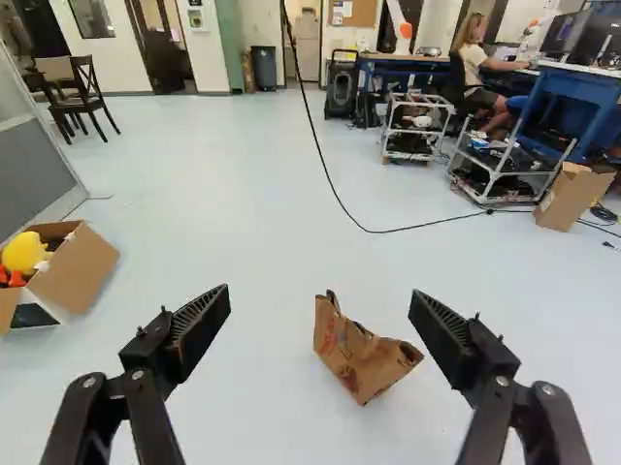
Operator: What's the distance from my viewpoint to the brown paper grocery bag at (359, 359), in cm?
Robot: 78.7
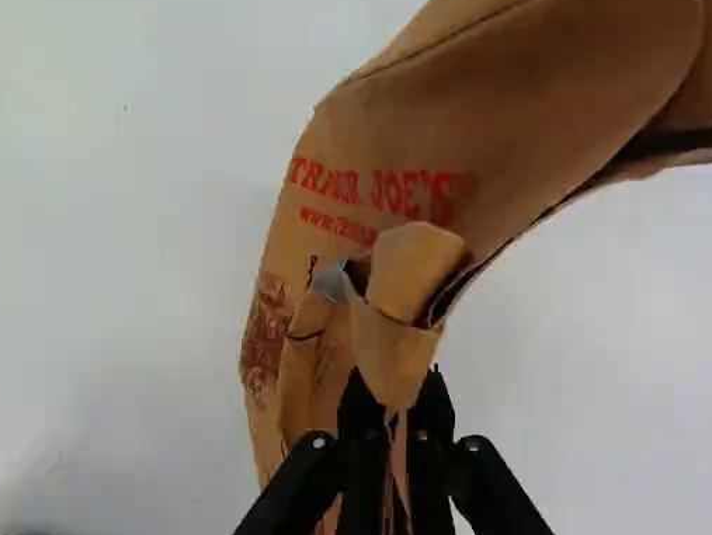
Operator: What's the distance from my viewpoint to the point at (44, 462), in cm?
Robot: 48.9
